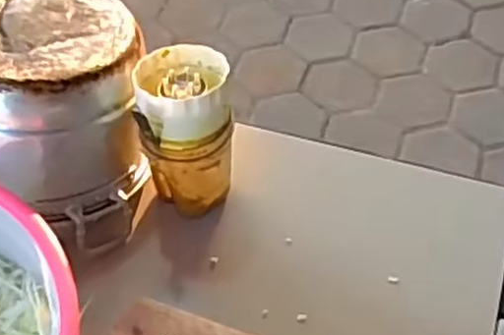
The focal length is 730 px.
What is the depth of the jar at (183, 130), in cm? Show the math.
Edges: (179, 44), (192, 216)
True size: about 16.6 cm
Apparent size = sqrt((192 - 179)^2 + (216 - 44)^2) = 172 px
Depth = focal length * true size / apparent size = 730 * 16.6 / 172 = 70.5 cm
